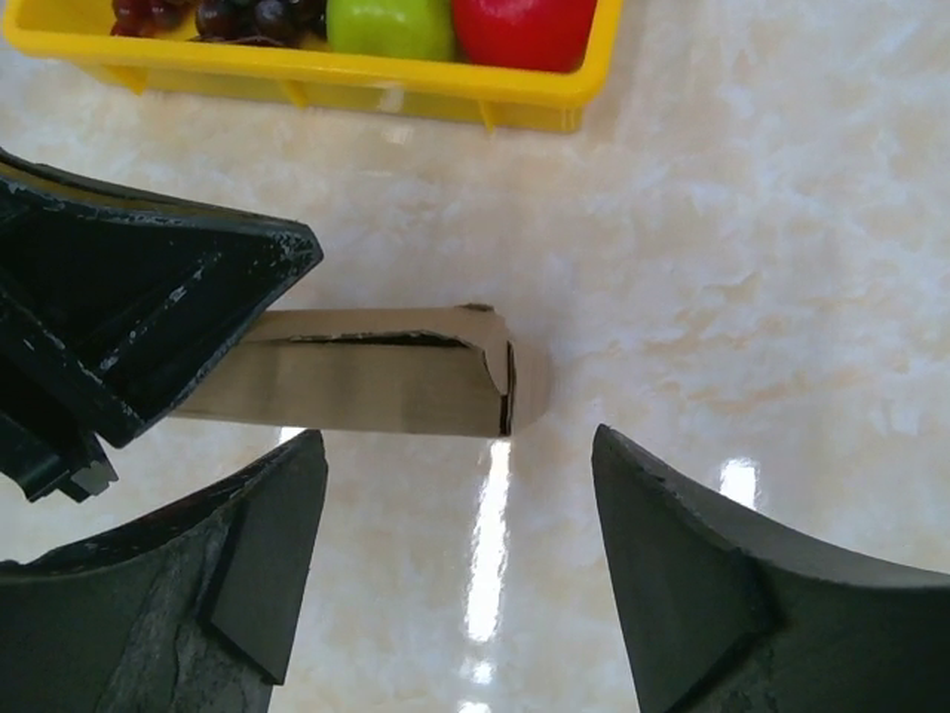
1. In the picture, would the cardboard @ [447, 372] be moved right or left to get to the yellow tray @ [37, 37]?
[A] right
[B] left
[B] left
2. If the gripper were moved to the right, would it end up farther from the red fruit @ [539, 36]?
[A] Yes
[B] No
[B] No
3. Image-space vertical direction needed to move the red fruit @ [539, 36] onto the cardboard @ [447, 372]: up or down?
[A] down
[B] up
[A] down
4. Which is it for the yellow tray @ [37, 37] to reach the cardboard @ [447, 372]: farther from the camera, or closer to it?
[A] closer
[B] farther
[A] closer
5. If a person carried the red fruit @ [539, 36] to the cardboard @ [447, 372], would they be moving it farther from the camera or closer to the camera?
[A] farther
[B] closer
[B] closer
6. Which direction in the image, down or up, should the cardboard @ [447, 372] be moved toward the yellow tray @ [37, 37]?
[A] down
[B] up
[B] up
